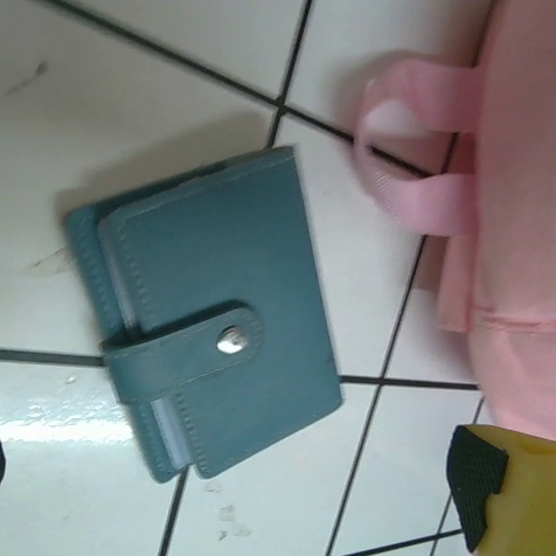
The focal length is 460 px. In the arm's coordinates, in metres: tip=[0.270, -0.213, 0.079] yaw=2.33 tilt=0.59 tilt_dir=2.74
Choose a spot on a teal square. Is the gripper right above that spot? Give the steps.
Teal square: pixel (208, 311)
Going straight down, the gripper lands at: (126, 354)
Offset right in the image ≈ 0.027 m
Offset up in the image ≈ 0.010 m
Image right, in the arm's axes = (cos(yaw), sin(yaw)) = (cos(2.33), sin(2.33)) = (-0.688, 0.725)
Image up, in the arm's axes = (-sin(yaw), cos(yaw)) = (-0.725, -0.688)
Move = offset right × image right + offset up × image up = 0.027 × (-0.688, 0.725) + 0.010 × (-0.725, -0.688) = (-0.026, 0.013) m
Target = tip + move = (0.270, -0.213) + (-0.026, 0.013) = (0.244, -0.200) m
Length of the move = √((-0.026)² + 0.013²) = 0.029 m
Lined up (within 0.02 m)? 0.029 ≥ 0.02, so no
